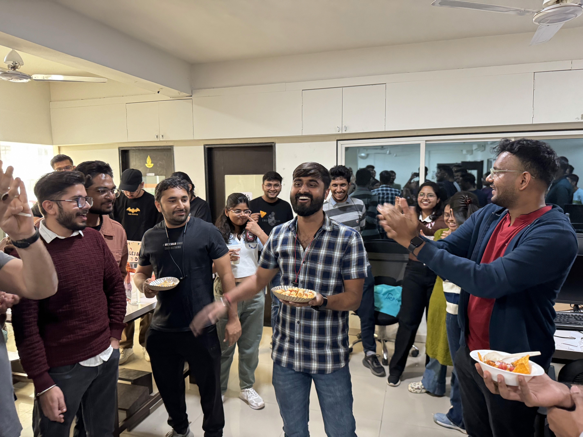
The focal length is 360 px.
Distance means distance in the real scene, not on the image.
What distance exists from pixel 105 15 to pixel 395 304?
3.73 metres

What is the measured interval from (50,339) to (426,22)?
3.75m

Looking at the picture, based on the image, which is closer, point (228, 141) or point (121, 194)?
point (121, 194)

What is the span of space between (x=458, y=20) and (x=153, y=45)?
315cm

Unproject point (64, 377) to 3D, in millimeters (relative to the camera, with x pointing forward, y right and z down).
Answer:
(1558, -986, 694)

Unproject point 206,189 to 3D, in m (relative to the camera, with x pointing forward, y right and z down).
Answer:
(4.87, -1.16, -0.39)

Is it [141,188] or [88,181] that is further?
[141,188]

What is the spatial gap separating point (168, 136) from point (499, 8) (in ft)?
12.8

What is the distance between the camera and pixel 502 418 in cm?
147

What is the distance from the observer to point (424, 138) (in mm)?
4004

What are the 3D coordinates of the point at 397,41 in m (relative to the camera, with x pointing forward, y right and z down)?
(3.83, 1.14, -1.90)

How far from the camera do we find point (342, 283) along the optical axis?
1712 mm

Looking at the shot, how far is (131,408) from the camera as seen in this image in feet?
7.97

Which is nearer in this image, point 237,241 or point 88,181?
point 88,181

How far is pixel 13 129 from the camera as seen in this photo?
4.80 metres

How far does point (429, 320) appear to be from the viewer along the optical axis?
2809 millimetres

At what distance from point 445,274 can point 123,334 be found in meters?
3.22

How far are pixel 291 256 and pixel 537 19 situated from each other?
211cm

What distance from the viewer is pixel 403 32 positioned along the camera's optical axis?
3.59 m

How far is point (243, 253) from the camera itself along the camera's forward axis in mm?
2801

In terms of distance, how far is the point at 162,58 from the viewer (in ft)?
13.6

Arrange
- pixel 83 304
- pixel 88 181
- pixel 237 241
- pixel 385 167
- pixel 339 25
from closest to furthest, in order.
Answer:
1. pixel 83 304
2. pixel 88 181
3. pixel 237 241
4. pixel 339 25
5. pixel 385 167

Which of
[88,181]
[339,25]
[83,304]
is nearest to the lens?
[83,304]
